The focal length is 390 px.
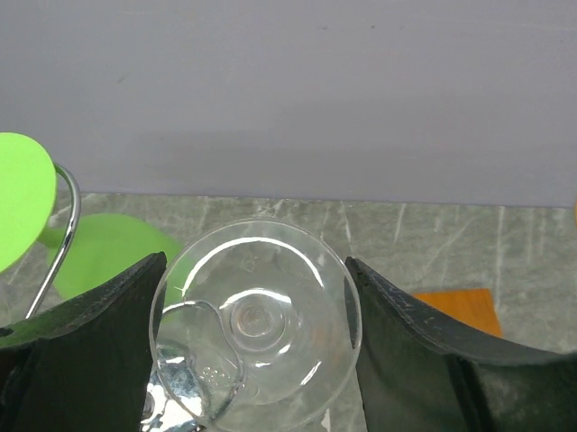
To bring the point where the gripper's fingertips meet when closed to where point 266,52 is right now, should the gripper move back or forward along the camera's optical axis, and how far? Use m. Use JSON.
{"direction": "forward", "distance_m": 0.184}

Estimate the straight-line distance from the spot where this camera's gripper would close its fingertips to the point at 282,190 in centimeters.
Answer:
39.8

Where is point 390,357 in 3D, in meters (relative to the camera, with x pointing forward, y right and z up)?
(0.097, 0.025, -0.035)

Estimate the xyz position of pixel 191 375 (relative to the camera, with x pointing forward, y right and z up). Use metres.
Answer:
(0.119, -0.030, -0.050)

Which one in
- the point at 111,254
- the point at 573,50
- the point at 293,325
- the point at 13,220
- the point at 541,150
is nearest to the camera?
the point at 293,325

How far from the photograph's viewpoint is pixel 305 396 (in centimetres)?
11.9

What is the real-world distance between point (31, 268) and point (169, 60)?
340 mm

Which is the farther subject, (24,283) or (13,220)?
(24,283)

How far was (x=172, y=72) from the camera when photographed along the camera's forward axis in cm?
35.1

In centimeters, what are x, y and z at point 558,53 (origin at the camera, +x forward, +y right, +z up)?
(33.3, 22.7, 13.7)

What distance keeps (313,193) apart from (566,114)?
11.72 inches

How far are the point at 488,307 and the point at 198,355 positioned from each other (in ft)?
1.58

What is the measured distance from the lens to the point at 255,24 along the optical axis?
1.007ft

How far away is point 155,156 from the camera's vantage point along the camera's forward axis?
467 mm

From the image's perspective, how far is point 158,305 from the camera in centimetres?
12.8

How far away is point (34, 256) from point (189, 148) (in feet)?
0.84

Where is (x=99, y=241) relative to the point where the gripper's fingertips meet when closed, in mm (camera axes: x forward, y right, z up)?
(88, -106, 2)

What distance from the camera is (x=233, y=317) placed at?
0.413ft

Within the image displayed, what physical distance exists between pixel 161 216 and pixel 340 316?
0.45 m

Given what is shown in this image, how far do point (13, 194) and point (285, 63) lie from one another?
0.806 ft

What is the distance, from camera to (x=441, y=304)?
49.8 cm

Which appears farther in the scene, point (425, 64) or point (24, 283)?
point (24, 283)

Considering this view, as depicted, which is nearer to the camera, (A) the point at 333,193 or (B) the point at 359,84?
(B) the point at 359,84

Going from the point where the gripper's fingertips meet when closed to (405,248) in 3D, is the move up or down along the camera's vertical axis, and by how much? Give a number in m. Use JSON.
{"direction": "down", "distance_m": 0.027}

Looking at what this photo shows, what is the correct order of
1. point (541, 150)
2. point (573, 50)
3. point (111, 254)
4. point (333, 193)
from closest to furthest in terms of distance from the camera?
point (111, 254) < point (573, 50) < point (541, 150) < point (333, 193)

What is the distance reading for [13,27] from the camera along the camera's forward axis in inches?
12.01

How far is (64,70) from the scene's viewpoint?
34.7 centimetres
